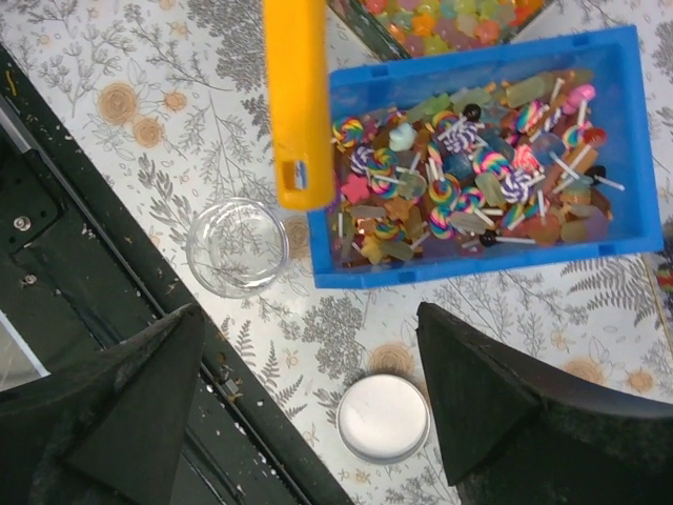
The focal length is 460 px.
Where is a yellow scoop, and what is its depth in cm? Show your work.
Location: (299, 170)
Edge pixels: (269, 106), (328, 103)
Span in the image = √((328 − 269)² + (106 − 103)²) = 59 px
Real span ≈ 2.5 cm
Distance = focal length × real span ÷ span in the image = 460 × 2.5 ÷ 59 = 19.5 cm
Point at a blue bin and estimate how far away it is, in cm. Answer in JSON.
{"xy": [401, 83], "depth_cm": 32.3}
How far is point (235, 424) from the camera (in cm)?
43.4
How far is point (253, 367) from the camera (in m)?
0.432
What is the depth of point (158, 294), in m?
0.455
